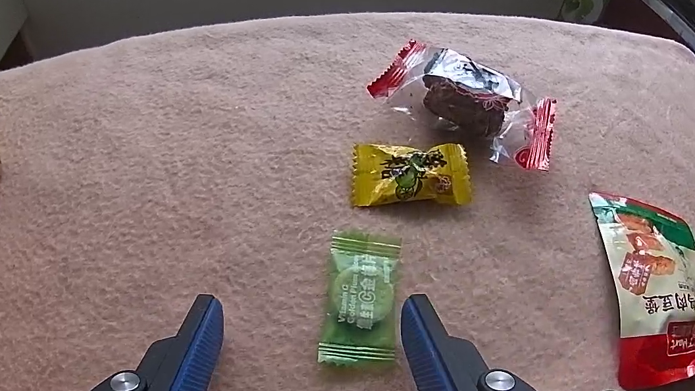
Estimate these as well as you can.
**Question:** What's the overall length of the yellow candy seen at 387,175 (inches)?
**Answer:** approximately 2 in

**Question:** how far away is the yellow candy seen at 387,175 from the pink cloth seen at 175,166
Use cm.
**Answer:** approximately 9 cm

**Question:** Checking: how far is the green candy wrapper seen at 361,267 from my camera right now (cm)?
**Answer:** approximately 14 cm

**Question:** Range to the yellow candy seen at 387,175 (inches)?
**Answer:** approximately 6 in

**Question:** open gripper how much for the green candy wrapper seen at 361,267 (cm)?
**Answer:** approximately 2 cm

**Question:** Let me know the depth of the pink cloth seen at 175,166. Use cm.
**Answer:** approximately 17 cm

